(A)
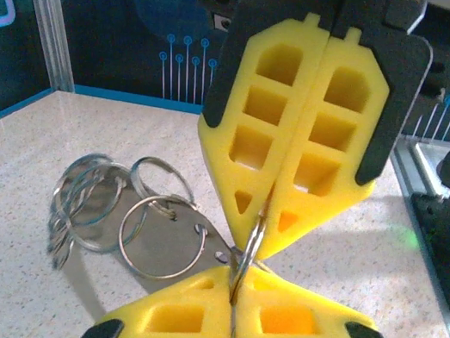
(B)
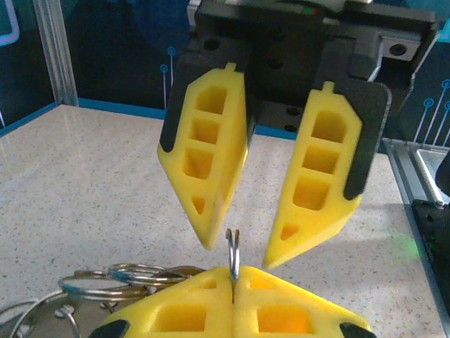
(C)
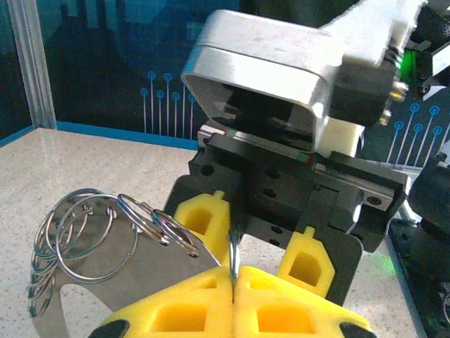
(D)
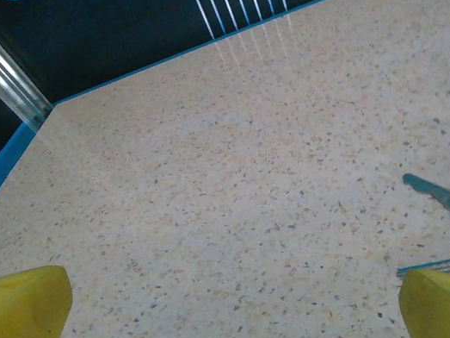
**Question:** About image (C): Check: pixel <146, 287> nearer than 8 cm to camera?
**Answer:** no

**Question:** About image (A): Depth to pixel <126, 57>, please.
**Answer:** I'd say 73.3 cm.

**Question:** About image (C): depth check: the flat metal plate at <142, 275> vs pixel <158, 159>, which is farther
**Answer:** I think pixel <158, 159>.

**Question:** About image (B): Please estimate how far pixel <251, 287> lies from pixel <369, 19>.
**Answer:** It comes to 10.7 cm.

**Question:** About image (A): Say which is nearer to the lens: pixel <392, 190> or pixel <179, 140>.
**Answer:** Pixel <392, 190> is nearer.

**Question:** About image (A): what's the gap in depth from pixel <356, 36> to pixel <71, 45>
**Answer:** 66.6 cm farther.

